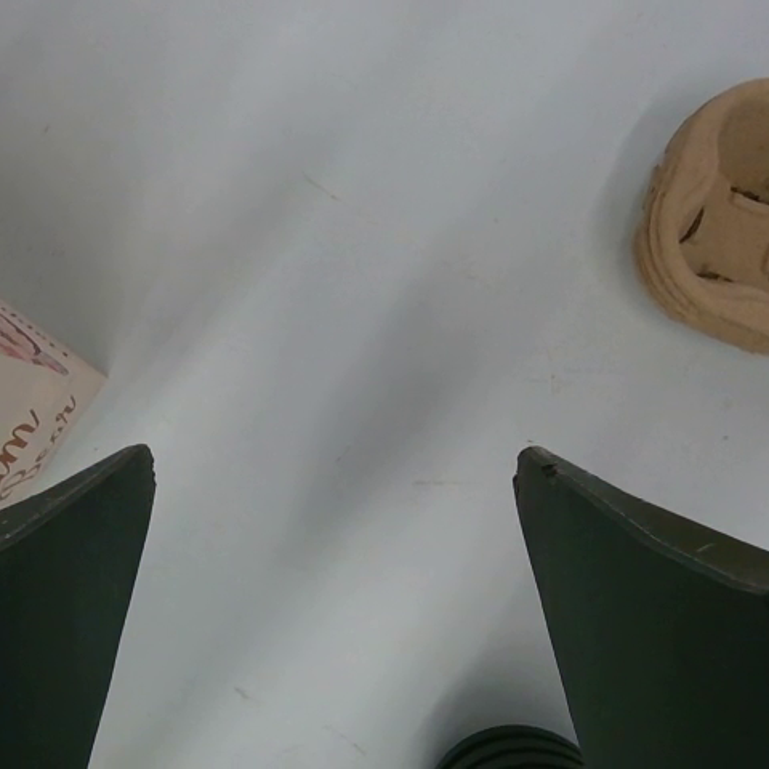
Need to know: does aligning with the brown pulp cup carrier require a leftward move of the jaws? True or false?
False
Question for the scene: gripper goes 39 cm ahead in its facing direction — is the brown pulp cup carrier still beyond it? True or false?
False
